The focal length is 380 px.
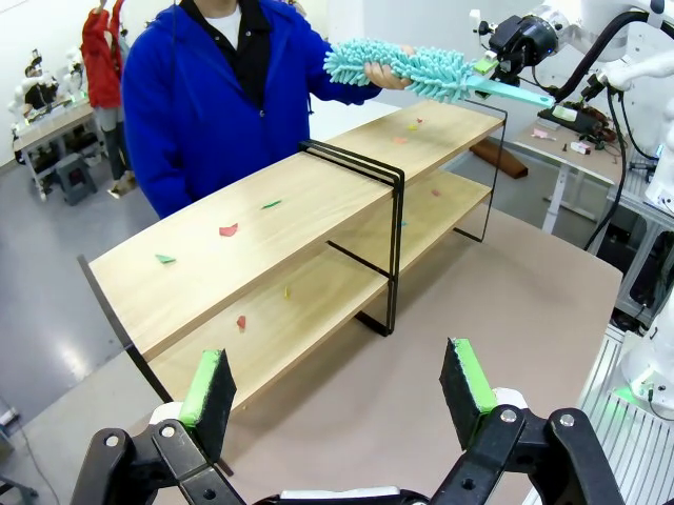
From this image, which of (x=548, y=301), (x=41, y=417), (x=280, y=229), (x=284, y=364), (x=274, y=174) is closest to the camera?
(x=280, y=229)

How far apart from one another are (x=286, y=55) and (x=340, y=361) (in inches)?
25.60

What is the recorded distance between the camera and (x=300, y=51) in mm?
780

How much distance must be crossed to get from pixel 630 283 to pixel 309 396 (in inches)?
75.39

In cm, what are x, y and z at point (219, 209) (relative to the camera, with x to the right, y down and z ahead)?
(-16.2, -6.7, 50.8)

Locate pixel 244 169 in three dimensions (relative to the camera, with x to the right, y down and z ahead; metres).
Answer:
(-0.200, -0.192, 0.802)

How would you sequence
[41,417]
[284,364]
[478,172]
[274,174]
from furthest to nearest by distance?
1. [478,172]
2. [41,417]
3. [274,174]
4. [284,364]

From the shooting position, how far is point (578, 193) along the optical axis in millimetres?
2621

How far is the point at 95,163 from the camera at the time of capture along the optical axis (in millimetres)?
3448

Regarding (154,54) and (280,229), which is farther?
(154,54)

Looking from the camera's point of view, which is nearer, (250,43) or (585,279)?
(250,43)

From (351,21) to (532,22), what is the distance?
5.626 feet

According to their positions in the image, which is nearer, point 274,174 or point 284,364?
point 284,364

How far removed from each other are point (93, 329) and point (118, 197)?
1510mm

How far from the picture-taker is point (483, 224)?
1.019 metres

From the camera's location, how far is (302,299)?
62.4 cm

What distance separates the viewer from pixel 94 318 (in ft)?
6.203

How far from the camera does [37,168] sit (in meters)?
2.881

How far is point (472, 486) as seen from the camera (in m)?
0.074

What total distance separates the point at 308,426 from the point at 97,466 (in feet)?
1.925

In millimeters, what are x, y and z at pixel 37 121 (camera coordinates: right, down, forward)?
(-2944, -1344, 2750)

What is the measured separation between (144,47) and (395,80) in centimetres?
48.3

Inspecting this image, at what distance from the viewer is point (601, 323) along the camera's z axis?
0.726 m
